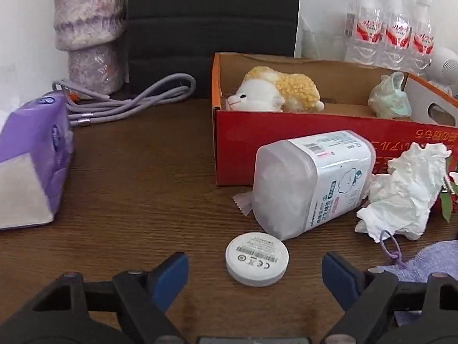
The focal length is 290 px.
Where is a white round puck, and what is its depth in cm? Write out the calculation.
Position in the image: (258, 258)
Opposite edges: (225, 259), (289, 259)
Apparent size = 289 − 225 = 64 px
Physical size ≈ 4.1 cm
Distance = focal length × physical size ÷ apparent size = 290 × 4.1 ÷ 64 = 18.6 cm
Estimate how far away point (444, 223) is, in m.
0.230
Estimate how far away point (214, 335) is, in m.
0.145
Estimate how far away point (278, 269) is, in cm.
17.6
